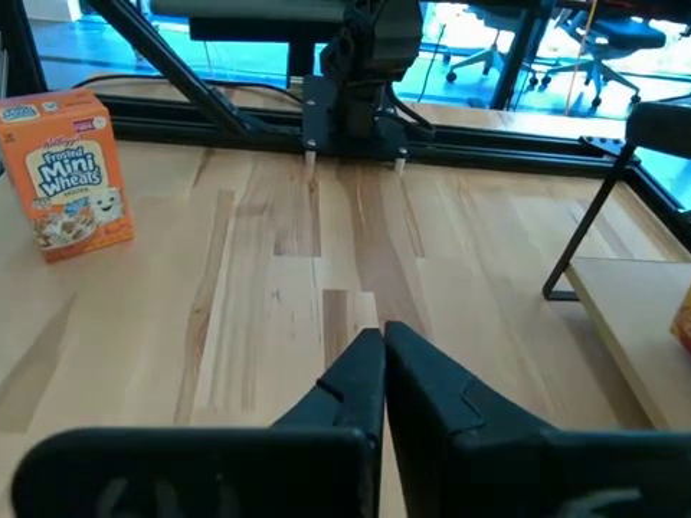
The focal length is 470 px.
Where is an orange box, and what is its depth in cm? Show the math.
Location: (61, 173)
Opposite edges: (40, 94), (85, 252)
Span in pixels = sqrt((85 - 40)**2 + (252 - 94)**2) = 164 px
True span ~ 12.5 cm
Distance = focal length * true span / span in pixels = 470 * 12.5 / 164 = 35.8 cm
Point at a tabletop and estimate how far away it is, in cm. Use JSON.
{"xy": [277, 317], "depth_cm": 36.8}
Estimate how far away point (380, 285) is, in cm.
40.9
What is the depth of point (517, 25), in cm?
252.7
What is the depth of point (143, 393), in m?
0.30
